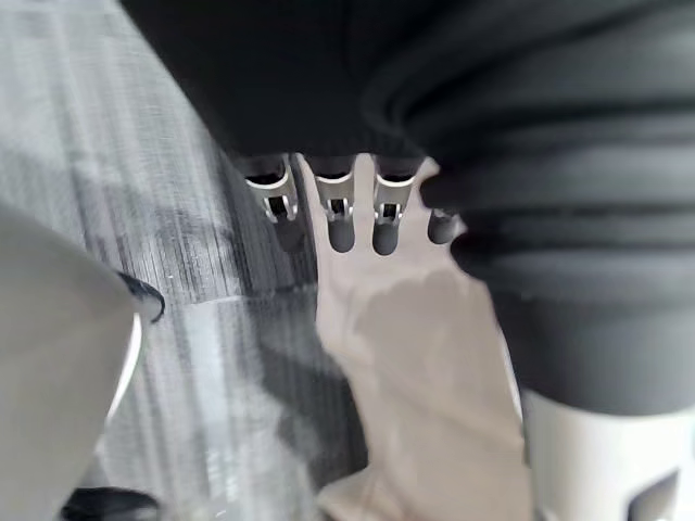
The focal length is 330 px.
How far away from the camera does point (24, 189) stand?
0.472m

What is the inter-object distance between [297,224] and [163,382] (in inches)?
20.02

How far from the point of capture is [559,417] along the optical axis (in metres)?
0.068

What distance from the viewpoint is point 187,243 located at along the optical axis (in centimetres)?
53.8

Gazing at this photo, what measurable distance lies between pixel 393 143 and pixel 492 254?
0.038m

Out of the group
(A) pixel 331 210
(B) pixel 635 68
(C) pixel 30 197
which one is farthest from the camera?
(C) pixel 30 197

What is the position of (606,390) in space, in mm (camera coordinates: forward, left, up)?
(61, -46, -22)

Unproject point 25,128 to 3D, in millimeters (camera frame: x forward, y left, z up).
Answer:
(468, 478, 205)

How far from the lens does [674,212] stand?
49mm

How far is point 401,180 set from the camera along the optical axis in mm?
130

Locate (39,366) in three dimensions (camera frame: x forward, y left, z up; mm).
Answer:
(182, 176, -53)

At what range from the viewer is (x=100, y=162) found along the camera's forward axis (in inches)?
19.66

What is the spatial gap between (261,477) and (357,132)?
0.671 meters

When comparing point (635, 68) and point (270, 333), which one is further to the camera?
point (270, 333)

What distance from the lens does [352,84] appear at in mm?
63

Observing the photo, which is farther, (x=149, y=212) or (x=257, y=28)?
(x=149, y=212)

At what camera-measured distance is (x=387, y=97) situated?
0.203 feet

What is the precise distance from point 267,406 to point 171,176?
0.423 m

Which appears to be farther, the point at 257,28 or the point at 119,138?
the point at 119,138

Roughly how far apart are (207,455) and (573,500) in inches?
24.78

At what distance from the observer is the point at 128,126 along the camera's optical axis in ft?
1.653

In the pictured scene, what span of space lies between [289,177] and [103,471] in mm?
626

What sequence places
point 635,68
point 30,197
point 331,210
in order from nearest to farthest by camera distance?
point 635,68 → point 331,210 → point 30,197
